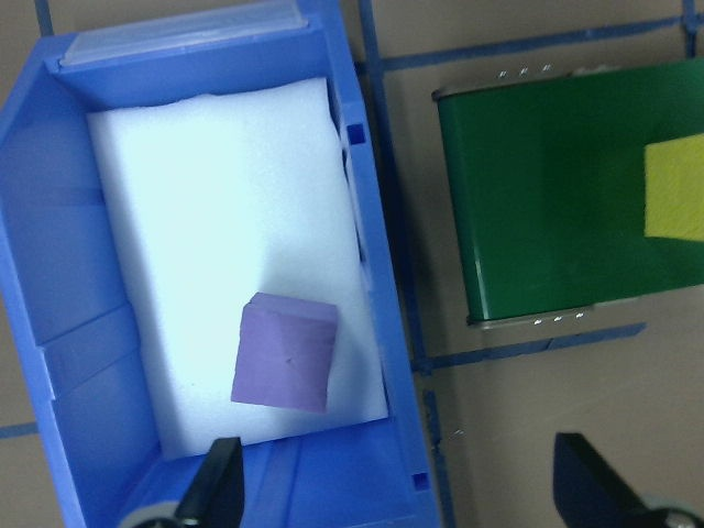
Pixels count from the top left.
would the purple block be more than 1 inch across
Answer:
Yes
